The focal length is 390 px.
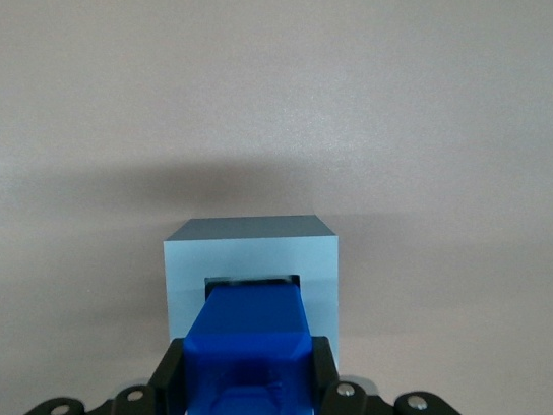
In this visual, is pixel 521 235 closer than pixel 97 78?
No

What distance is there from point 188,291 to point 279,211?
9.9cm

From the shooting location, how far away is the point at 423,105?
0.908 ft

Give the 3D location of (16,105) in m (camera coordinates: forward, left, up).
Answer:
(0.265, 0.177, 0.069)

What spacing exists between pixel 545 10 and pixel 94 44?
1.028ft

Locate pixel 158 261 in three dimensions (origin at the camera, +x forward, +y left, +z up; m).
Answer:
(0.281, 0.085, -0.039)

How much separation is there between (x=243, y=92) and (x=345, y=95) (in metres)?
0.071

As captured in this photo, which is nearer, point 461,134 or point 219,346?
point 219,346

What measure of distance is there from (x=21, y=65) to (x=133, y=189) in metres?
0.110

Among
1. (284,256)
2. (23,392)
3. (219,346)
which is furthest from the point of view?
(23,392)

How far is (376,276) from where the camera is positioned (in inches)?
11.35

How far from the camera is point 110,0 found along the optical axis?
0.261 m

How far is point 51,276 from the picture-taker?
27.9 centimetres

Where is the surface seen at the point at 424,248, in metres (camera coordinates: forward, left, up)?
(0.288, -0.109, -0.030)

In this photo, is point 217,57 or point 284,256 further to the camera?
point 217,57

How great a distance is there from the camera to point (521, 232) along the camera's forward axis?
0.949ft

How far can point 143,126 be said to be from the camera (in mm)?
271

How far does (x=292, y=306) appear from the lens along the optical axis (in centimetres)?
17.0

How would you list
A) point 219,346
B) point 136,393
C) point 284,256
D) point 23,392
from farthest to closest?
point 23,392, point 284,256, point 219,346, point 136,393

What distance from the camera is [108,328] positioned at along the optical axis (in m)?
0.285

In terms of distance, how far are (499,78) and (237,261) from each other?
22.8cm

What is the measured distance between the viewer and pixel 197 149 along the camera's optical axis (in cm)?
27.4

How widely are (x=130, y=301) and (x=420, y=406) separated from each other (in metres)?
0.236
